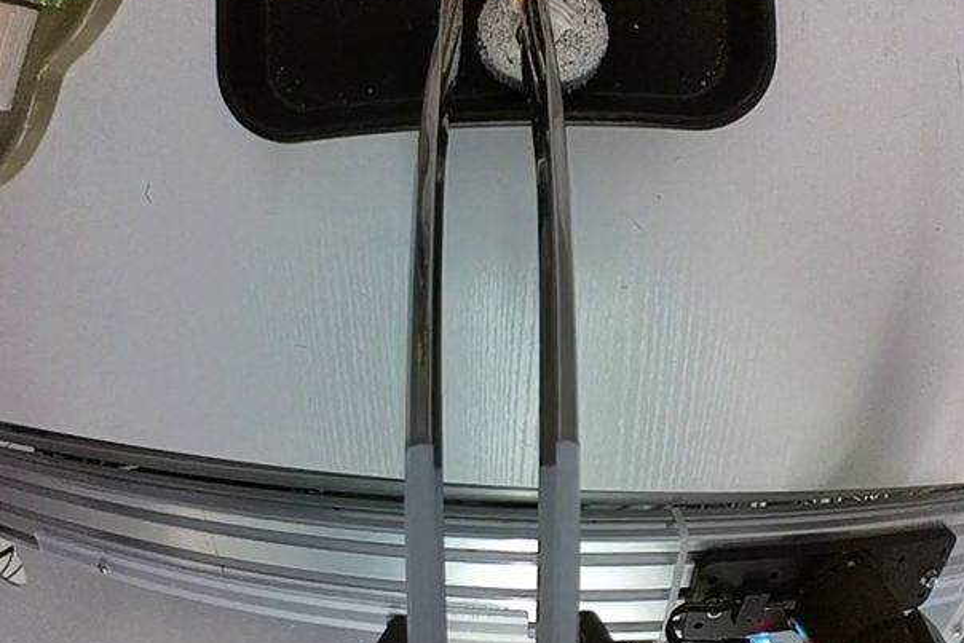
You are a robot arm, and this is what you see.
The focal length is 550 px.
Looking at the image, how far left or right of the fingertips is the round speckled white pastry located at <583, 32> in cm?
Right 3.5 centimeters
pointing at the black tray located at <321, 55>: required horizontal and vertical move
Give it in cm.
Left 7.9 centimeters; up 11.7 centimeters
How much distance separates the camera from the round speckled white pastry located at <583, 32> in cm?
18.4 centimeters
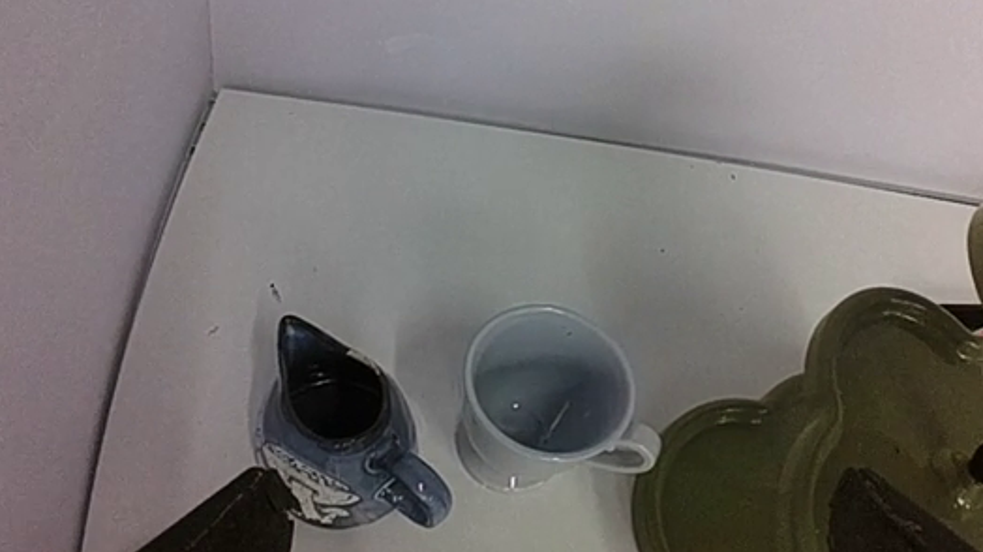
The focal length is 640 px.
Looking at the image, how far left or right of the fingertips is the cup located at <550, 387> in cm?
Left 0.8 centimeters
How much distance separates the camera from the cup located at <550, 387> in cm?
35.3 centimeters
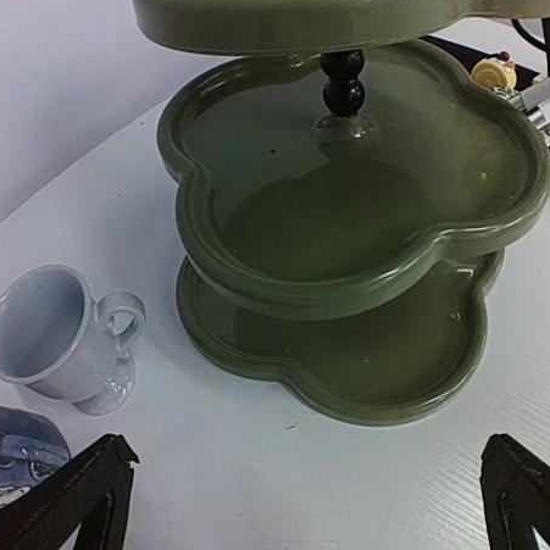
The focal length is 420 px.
Looking at the image, how far left or right of the fingertips is the cup located at <54, 343> in cm?
Left 19.3 centimeters
How much distance separates the camera from the cup located at <54, 343> in cm?
26.8 centimeters
